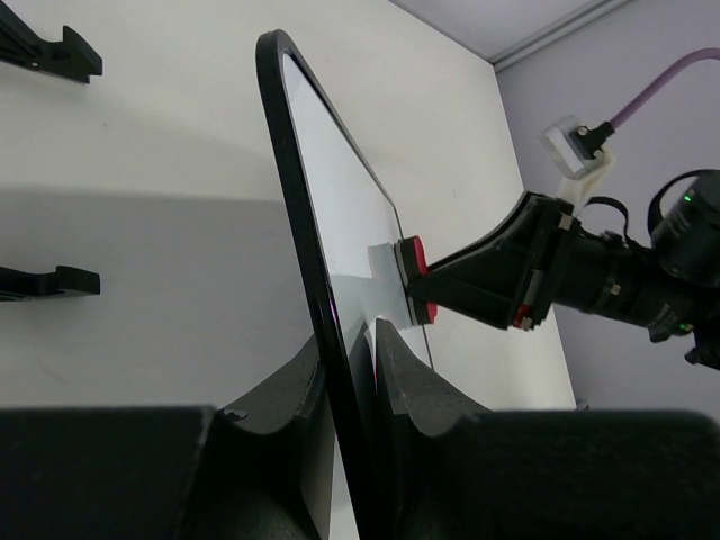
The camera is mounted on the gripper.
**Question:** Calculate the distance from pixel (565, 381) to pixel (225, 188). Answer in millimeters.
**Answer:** They're about 722mm apart.

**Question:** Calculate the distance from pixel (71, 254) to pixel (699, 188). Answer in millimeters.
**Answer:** They're about 388mm apart.

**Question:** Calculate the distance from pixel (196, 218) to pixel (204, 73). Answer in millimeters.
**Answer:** They're about 133mm apart.

